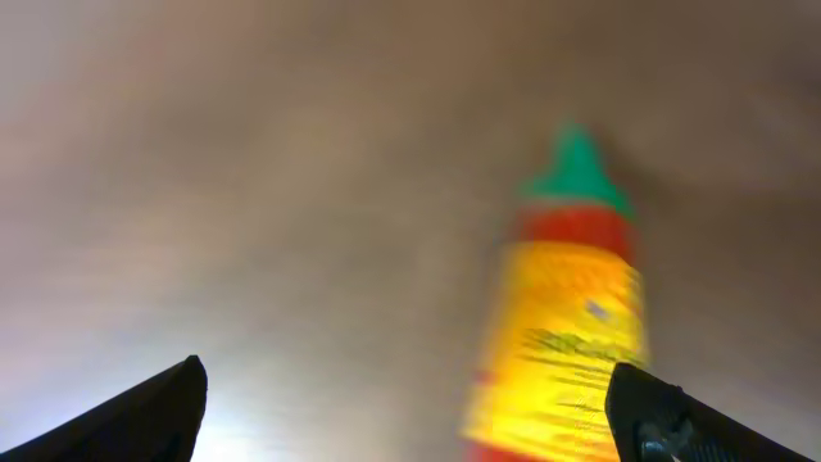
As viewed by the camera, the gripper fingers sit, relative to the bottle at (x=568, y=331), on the left.
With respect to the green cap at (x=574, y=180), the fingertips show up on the left side of the frame.
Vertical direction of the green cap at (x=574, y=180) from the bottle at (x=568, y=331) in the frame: up
